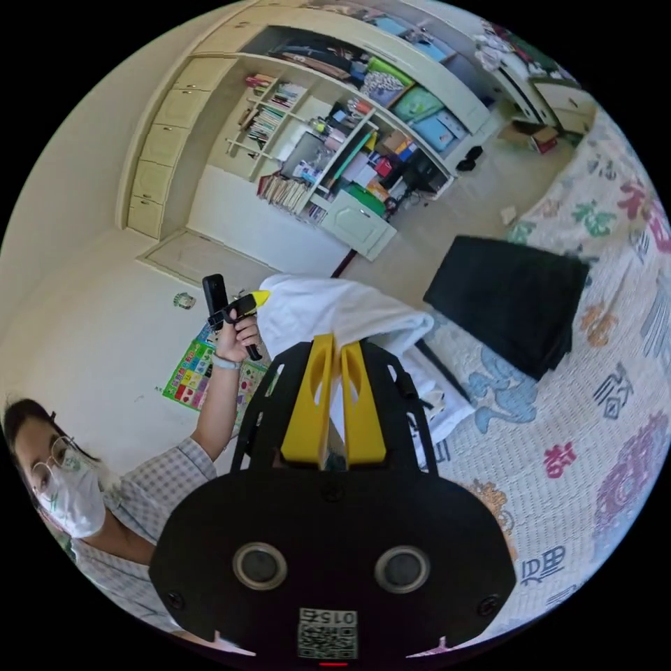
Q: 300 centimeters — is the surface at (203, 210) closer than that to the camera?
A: yes
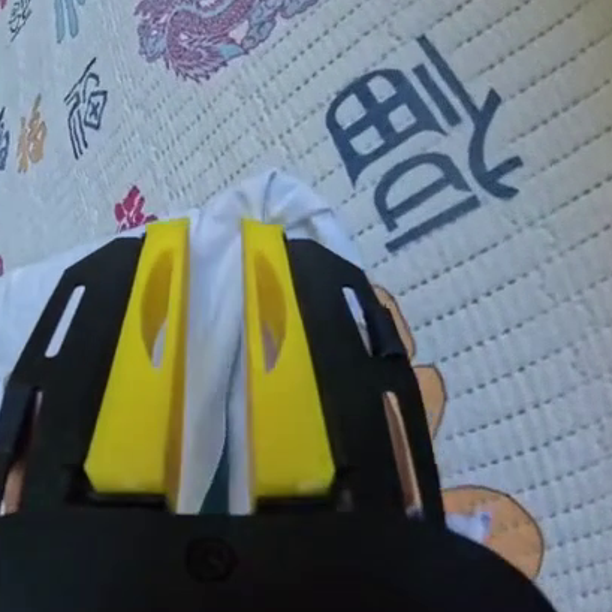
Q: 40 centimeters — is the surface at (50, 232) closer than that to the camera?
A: yes
